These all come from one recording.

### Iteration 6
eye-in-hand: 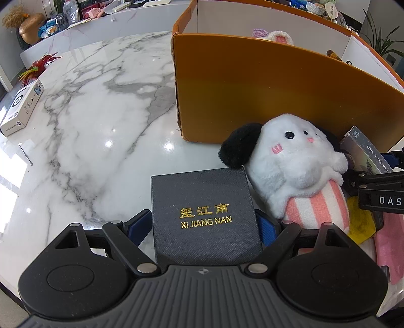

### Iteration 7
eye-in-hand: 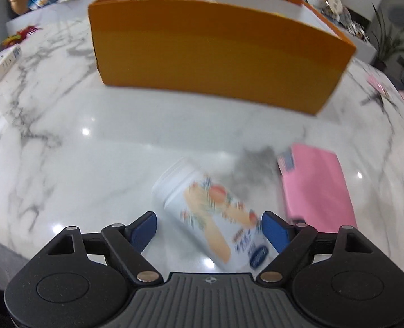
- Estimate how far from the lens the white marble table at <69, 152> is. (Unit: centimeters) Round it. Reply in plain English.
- The white marble table at <69, 152> lies at roughly 19 cm from the camera.
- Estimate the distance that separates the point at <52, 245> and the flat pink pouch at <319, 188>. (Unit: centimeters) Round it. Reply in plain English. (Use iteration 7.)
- The 3D distance between the point at <52, 245> and the flat pink pouch at <319, 188> comes to 20 cm.
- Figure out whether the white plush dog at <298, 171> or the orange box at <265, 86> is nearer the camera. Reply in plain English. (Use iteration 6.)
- From the camera's viewpoint, the closer of the orange box at <265, 86> and the white plush dog at <298, 171> is the white plush dog.
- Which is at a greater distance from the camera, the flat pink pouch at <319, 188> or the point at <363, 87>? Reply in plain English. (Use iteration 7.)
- Of the two, the flat pink pouch at <319, 188> and the point at <363, 87>, the farther is the point at <363, 87>.
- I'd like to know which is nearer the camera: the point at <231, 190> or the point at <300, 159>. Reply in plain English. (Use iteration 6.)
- Measured from the camera, the closer of the point at <231, 190> and the point at <300, 159> is the point at <300, 159>.
